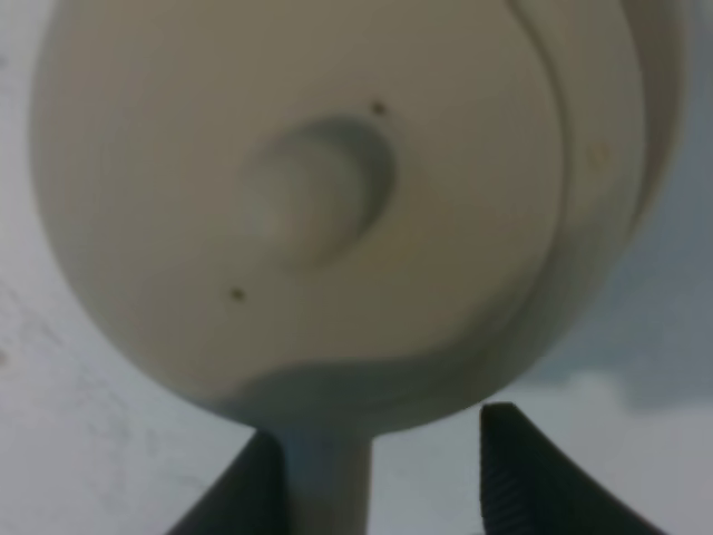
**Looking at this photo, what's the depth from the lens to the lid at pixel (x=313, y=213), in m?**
0.096 metres

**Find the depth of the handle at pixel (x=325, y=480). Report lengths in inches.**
4.2 inches

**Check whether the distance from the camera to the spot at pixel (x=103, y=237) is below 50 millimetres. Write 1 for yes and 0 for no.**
0

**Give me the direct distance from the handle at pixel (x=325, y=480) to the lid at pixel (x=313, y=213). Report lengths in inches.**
1.7 inches

